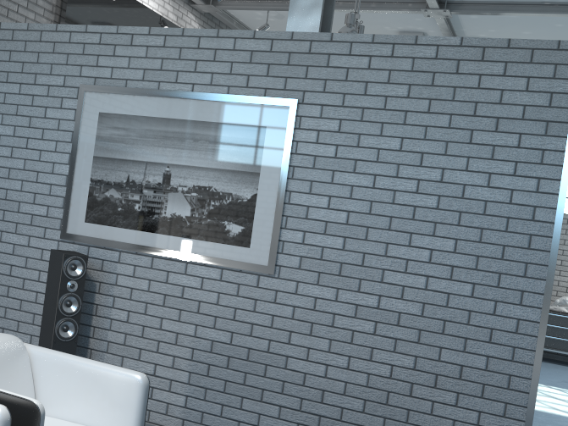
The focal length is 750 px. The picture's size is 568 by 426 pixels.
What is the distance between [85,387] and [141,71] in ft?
6.99

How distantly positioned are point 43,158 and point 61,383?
1.94m

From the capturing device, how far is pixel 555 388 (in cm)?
836

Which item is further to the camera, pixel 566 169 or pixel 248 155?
pixel 248 155

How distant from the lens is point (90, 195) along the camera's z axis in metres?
4.73

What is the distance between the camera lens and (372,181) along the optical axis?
416 centimetres

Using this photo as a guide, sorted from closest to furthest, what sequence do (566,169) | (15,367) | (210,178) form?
(15,367) < (566,169) < (210,178)

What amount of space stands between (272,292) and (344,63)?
1.35m

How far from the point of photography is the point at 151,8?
8466 mm

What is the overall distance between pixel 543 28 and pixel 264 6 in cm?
323

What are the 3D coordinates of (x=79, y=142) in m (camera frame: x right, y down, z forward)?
(-1.32, -0.45, 4.78)

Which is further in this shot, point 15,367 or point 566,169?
point 566,169

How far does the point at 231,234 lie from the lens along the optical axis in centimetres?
440

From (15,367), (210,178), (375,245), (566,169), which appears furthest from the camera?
(210,178)

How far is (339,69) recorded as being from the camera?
14.0 ft

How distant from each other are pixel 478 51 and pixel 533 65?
28 centimetres

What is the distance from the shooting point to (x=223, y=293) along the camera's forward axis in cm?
441

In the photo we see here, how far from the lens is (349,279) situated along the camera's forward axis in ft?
13.7

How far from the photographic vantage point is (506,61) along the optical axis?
3975 millimetres

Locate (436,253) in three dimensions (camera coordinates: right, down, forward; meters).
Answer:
(0.80, 0.22, 4.03)

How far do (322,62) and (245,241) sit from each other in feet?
3.65

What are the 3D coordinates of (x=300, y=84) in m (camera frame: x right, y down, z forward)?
(0.09, -0.73, 4.32)

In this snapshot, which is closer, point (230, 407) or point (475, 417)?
point (475, 417)
